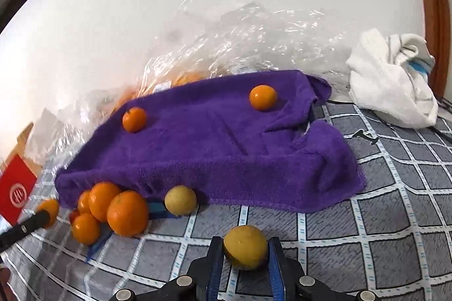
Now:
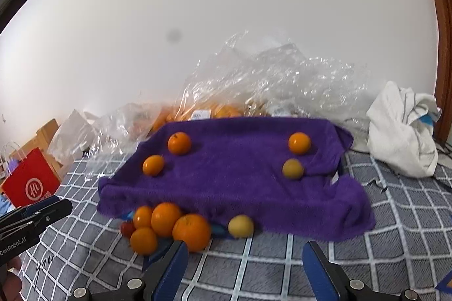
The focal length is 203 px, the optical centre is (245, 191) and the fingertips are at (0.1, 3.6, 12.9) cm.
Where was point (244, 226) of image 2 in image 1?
[182, 199]
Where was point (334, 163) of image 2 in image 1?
[304, 111]
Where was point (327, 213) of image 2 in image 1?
[291, 170]
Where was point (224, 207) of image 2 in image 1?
[159, 178]
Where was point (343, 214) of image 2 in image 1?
[314, 171]
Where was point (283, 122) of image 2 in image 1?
[246, 79]
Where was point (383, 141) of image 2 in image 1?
[368, 86]
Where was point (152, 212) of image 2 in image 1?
[89, 195]
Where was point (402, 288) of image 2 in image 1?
[410, 277]
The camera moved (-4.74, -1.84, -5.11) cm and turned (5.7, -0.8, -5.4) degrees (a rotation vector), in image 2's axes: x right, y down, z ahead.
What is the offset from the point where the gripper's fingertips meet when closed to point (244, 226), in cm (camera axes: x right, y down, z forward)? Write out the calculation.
In image 1: (182, 199)
Lens distortion: small
With the camera's turn undone = (182, 199) rotated by (-5.7, 0.8, 5.4) degrees = (183, 213)
Disparity in x = 183 − 244 = -61 px
Pixels from centre = 183 − 245 = -62 px
Depth = (focal length × move right − pixels from centre × move ahead) ÷ disparity = (203 × (-4.74) − (-62) × (-5.11)) ÷ (-61) = (-962.22 − 316.82) ÷ (-61) = -1279.04 ÷ (-61) = 21.0 cm
Right of the camera = (x − centre x) × depth ÷ focal length = (244 − 245) × 21.0 ÷ 203 = -0.1 cm
Down from the camera = (y − centre y) × depth ÷ focal length = (226 − 191) × 21.0 ÷ 203 = 3.6 cm
From the fingertips = (right, down, depth) − fingertips = (-0.1, 3.6, 21.0) − (0.1, 3.6, 12.9) = (-0.2, 0.0, 8.1) cm
Between the fingers? no
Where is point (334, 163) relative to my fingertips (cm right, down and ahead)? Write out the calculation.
In image 1: (304, 111)
Lens distortion: too large to triangulate
Estimated depth ≈ 24.1 cm
Right of the camera ≈ 11.5 cm
Down from the camera ≈ -3.6 cm
From the fingertips = (right, down, depth) − fingertips = (11.5, -3.6, 24.1) − (0.1, 3.6, 12.9) = (11.4, -7.2, 11.2) cm
Between the fingers? no
